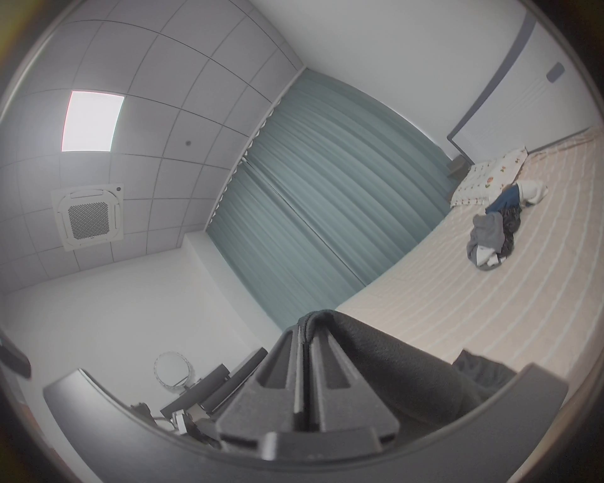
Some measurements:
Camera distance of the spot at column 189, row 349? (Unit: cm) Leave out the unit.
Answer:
178.5
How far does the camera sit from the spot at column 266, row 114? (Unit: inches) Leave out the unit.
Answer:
78.3
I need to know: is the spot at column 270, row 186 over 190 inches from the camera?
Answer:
nope
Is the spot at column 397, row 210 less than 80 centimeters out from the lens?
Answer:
nope
